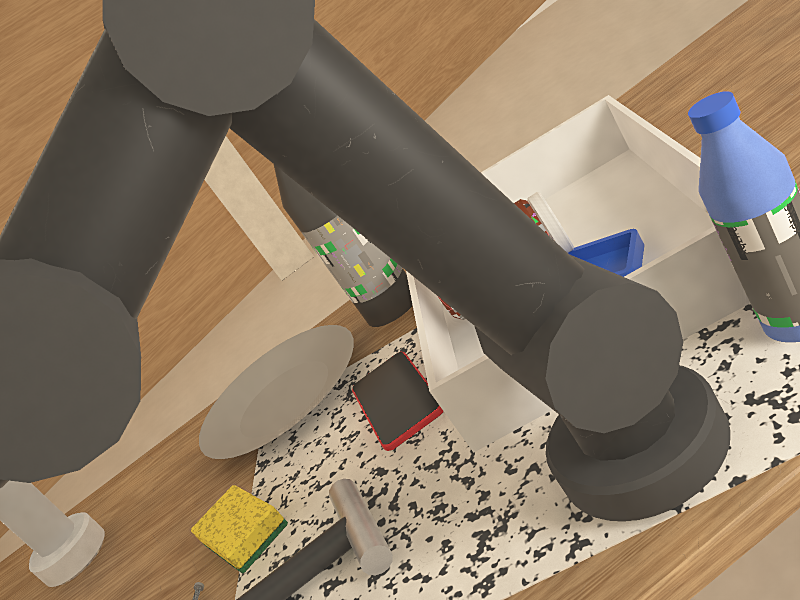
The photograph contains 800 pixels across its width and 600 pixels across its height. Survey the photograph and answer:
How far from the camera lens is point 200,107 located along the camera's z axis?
38.4cm

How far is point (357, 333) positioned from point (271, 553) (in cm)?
34.3

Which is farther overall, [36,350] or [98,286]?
[98,286]

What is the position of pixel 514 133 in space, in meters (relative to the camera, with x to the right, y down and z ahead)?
(0.533, -0.776, 3.813)

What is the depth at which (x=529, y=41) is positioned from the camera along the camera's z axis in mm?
4971

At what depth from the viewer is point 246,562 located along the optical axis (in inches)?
29.66

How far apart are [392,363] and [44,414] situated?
1.819 ft

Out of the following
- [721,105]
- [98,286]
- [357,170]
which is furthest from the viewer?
[721,105]

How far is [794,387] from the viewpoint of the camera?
0.57 metres

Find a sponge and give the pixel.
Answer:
(239, 528)

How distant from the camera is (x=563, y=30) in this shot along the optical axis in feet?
15.57

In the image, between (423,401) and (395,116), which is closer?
(395,116)

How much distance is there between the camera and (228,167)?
374.7 centimetres

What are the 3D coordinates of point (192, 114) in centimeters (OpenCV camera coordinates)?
(-9.9, -8.9, 39.2)

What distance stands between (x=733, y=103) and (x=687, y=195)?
1.042 ft

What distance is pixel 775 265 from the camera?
0.57 meters

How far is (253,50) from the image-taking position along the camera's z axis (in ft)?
1.26

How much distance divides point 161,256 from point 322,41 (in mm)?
137

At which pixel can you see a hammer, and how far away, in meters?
(330,547), 0.679 meters
